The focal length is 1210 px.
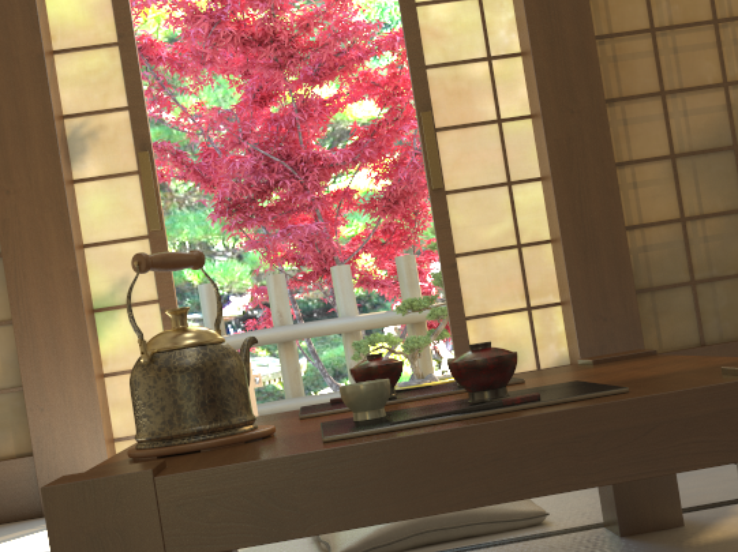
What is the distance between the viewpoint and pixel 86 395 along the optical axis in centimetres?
444

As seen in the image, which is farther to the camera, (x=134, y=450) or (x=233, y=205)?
(x=233, y=205)

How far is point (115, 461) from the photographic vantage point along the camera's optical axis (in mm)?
1793

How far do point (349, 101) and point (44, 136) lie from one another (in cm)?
465

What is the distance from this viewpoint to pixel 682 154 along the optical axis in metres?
4.69

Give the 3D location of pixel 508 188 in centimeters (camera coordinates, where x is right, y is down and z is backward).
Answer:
(55, -34, -477)

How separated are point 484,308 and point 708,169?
1.03 metres

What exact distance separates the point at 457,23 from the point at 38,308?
6.36 ft

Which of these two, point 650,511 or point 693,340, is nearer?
point 650,511

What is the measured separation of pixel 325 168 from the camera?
7695mm

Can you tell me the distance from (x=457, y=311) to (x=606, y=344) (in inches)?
23.3

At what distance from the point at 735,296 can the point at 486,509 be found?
244 cm

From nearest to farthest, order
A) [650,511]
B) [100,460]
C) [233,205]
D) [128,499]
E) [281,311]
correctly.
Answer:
[128,499] → [650,511] → [100,460] → [281,311] → [233,205]

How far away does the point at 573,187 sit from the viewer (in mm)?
4574

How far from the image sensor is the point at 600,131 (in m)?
4.59

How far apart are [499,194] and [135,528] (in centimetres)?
349

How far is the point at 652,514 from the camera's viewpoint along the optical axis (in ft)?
7.62

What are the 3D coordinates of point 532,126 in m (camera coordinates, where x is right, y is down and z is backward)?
(0.65, -0.59, -4.77)

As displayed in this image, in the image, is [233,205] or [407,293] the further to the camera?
[233,205]

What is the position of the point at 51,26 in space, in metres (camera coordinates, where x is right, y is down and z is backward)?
(-1.21, -0.95, -4.72)

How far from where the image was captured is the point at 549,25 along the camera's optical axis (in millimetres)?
4603

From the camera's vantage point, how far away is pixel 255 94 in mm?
8150

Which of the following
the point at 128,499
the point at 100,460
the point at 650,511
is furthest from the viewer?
the point at 100,460
